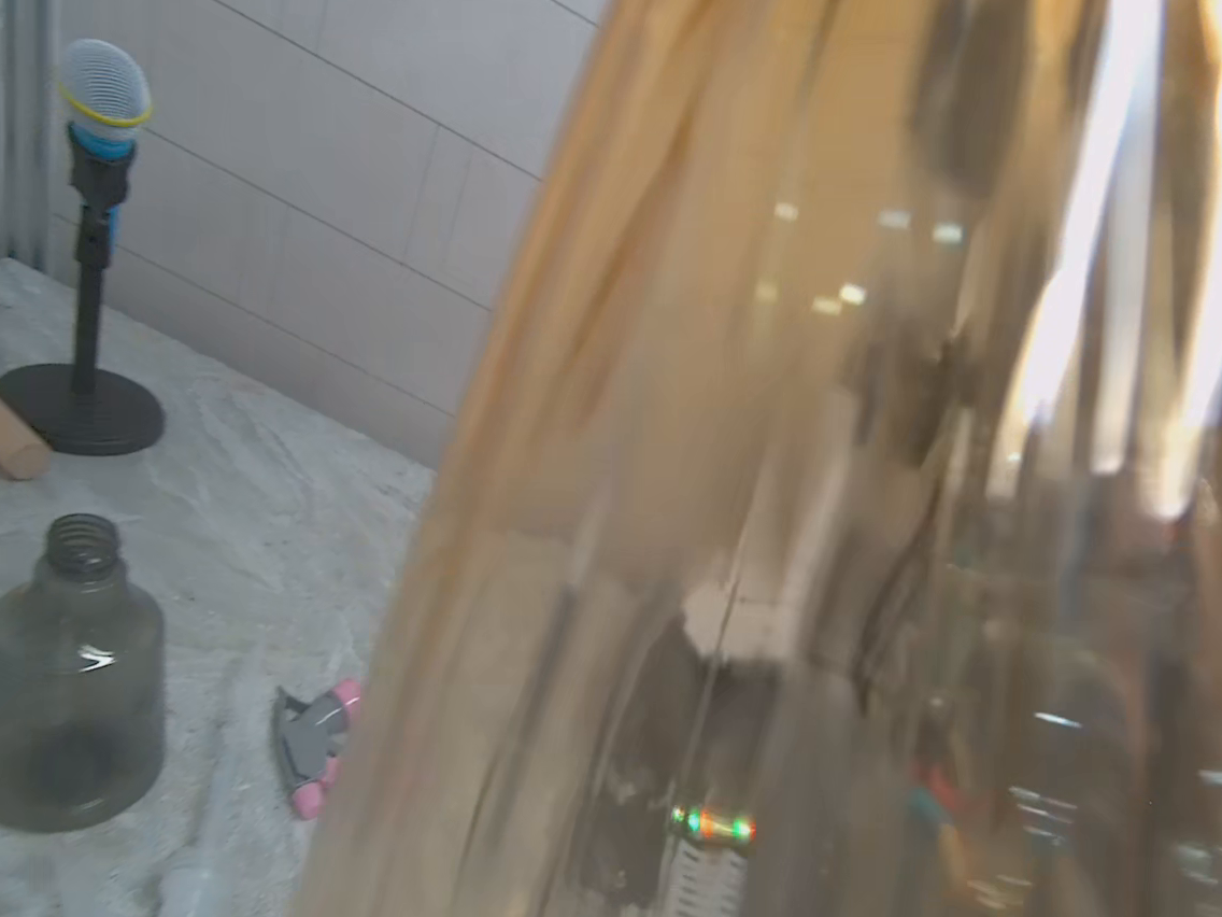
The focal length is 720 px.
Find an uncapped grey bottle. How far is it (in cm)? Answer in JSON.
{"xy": [66, 685], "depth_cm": 35.4}
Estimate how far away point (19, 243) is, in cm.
74.1
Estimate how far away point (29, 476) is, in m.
0.526
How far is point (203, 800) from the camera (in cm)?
40.5
